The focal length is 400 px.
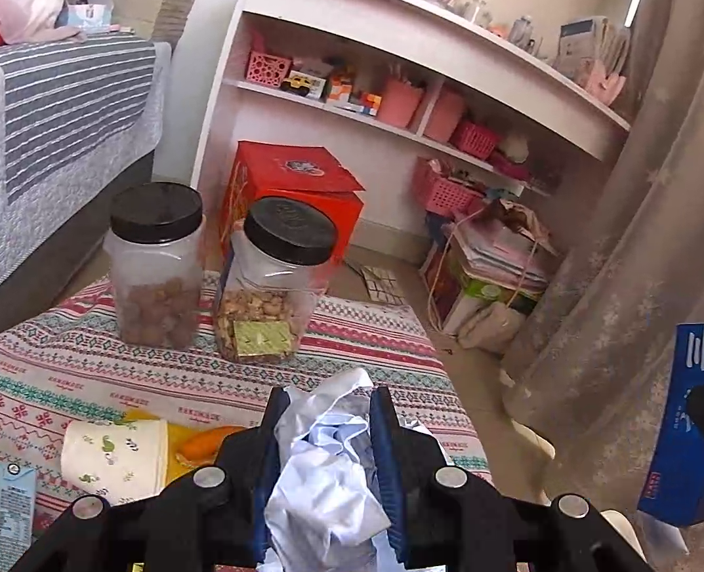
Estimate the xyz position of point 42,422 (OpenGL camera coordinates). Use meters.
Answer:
(-0.282, -0.122, -0.274)

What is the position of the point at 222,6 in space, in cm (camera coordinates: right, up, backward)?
(-34.2, 77.2, -87.4)

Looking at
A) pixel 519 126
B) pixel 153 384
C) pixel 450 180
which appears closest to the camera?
pixel 153 384

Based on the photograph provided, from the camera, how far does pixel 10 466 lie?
18.9cm

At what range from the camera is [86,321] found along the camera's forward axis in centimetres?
39.4

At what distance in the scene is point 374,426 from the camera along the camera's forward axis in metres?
0.103

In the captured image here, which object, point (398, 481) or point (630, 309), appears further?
point (630, 309)

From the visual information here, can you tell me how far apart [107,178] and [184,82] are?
431 mm

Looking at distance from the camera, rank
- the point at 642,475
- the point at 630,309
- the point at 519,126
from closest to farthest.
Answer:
the point at 642,475
the point at 630,309
the point at 519,126

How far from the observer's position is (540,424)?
0.847m

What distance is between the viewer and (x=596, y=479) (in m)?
0.605

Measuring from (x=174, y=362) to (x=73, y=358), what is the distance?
0.116m

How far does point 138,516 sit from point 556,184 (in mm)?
1291

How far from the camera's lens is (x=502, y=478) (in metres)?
0.754

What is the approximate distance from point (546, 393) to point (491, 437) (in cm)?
16.1

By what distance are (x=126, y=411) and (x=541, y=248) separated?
3.254 feet

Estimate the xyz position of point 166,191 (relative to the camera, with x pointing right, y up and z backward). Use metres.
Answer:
(-0.183, 0.096, -0.366)

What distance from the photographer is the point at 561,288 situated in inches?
34.51

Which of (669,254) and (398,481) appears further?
(669,254)

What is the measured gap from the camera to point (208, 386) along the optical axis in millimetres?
387

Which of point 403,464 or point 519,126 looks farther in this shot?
point 519,126

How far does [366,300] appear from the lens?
1137 millimetres

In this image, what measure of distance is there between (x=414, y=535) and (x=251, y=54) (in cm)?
106.0
